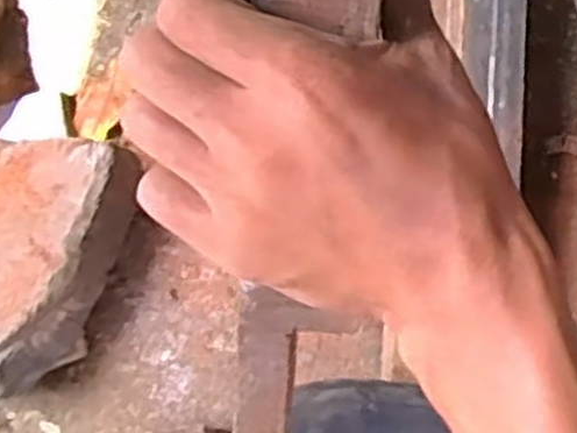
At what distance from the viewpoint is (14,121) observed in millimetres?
831

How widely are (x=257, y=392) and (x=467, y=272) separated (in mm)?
104

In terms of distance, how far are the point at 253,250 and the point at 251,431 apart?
0.289 ft

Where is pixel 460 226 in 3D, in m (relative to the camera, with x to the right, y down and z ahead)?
(0.052, 0.003, 0.257)

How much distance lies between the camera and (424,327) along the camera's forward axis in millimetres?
270

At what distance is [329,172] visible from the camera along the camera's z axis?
0.833 ft

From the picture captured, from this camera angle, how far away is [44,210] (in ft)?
2.393

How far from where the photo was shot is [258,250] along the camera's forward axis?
0.275 meters

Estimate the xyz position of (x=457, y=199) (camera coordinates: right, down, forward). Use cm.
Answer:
(5.1, -0.5, 25.6)

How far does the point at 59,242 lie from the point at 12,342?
0.077 metres

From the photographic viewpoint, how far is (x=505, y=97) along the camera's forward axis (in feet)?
2.107

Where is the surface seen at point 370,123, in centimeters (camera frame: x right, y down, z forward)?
(2.4, -2.7, 25.1)

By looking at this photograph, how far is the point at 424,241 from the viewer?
0.856 ft

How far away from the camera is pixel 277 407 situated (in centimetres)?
33.4

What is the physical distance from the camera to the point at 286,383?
33.0 centimetres
